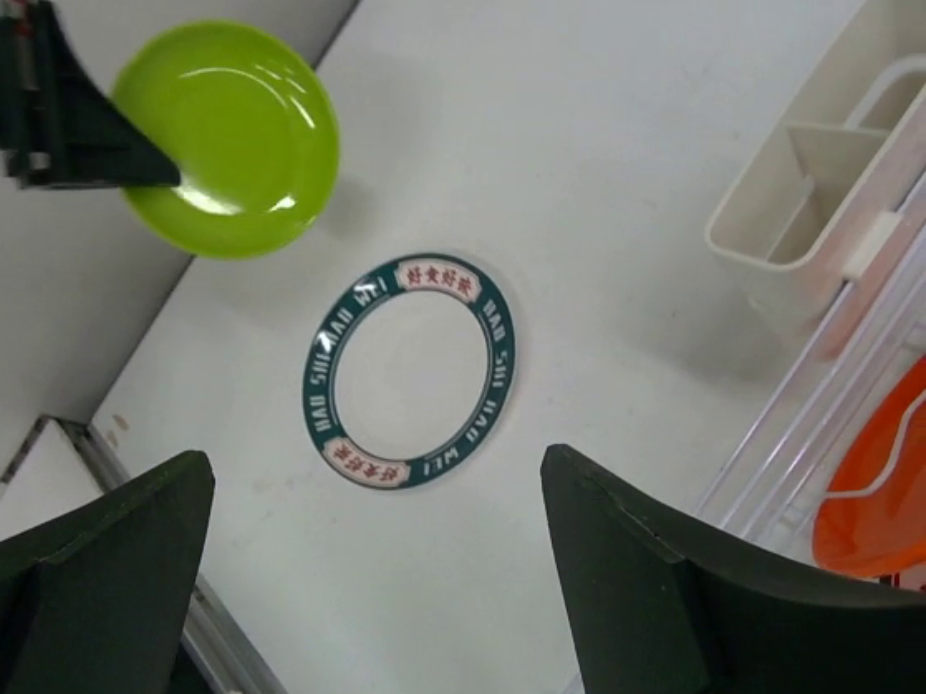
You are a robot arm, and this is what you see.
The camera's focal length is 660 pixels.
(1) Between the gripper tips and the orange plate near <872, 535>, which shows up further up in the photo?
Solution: The gripper tips
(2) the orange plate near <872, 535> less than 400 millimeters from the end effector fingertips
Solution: Yes
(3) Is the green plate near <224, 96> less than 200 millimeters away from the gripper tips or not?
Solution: No
